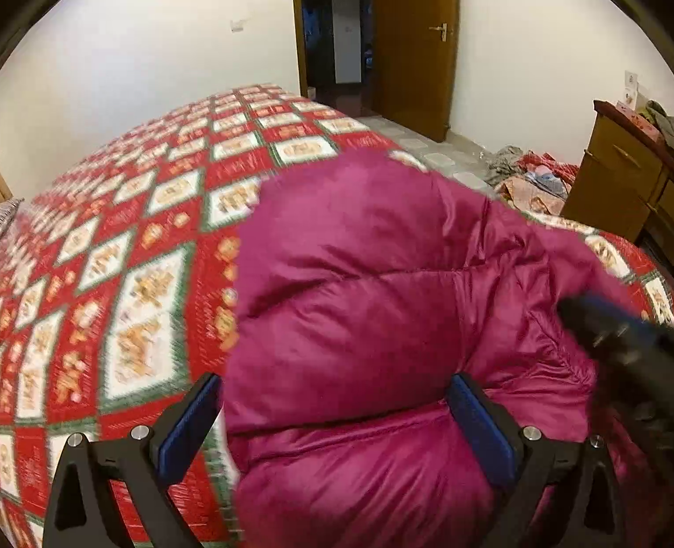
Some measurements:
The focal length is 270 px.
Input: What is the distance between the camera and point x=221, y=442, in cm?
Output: 11.2cm.
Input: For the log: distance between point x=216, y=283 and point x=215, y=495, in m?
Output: 0.138m.
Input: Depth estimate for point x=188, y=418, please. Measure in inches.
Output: 2.8in.
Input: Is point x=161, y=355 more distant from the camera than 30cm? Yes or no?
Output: No.
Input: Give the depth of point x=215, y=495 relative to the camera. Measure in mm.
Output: 92mm.
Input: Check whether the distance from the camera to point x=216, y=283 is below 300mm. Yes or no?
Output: Yes.
